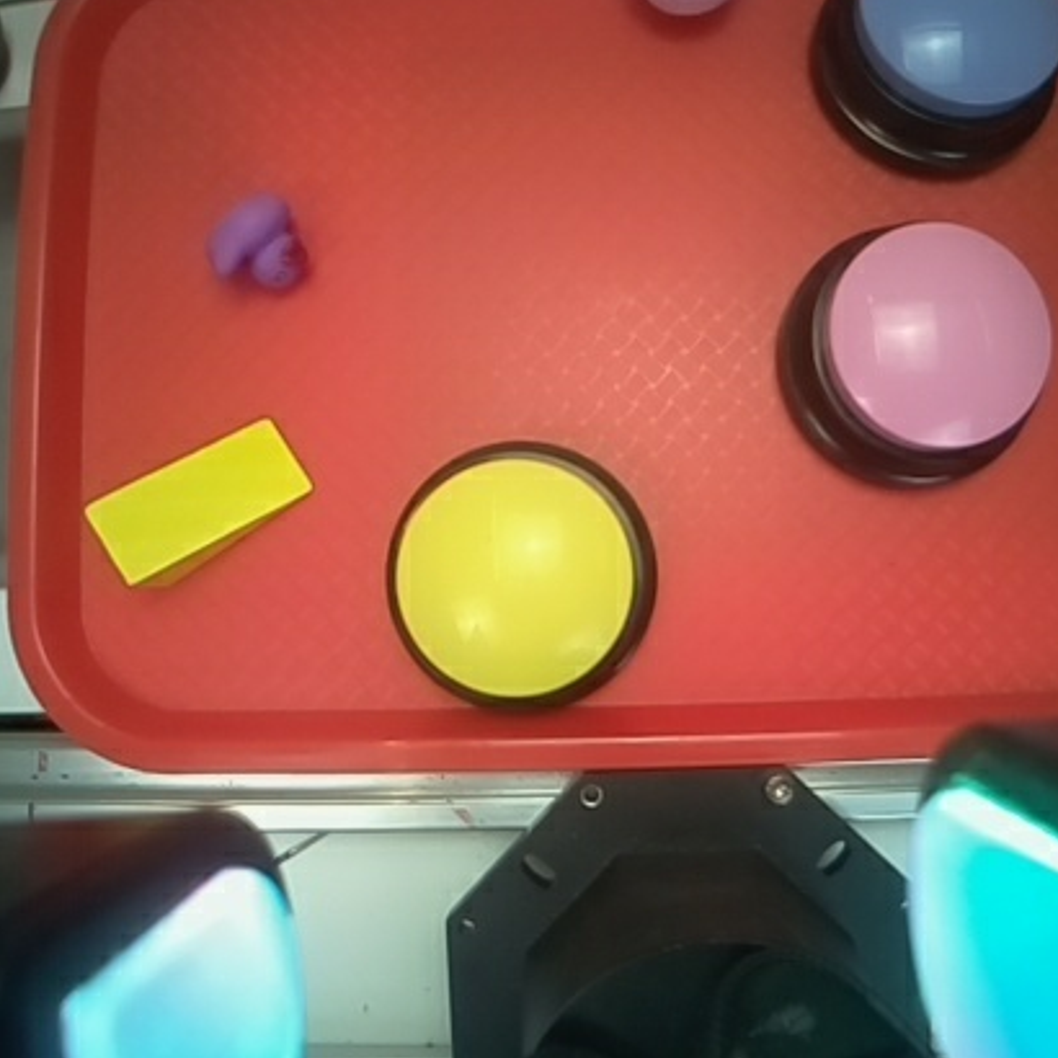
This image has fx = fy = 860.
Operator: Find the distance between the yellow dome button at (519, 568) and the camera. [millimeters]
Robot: 251 millimeters from the camera.
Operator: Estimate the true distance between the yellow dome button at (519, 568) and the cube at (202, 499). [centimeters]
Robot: I get 11.0 centimeters.
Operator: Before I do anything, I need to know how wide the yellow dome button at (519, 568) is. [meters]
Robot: 0.080 meters wide.
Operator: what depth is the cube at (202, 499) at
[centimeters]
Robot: The depth is 27.3 centimeters.
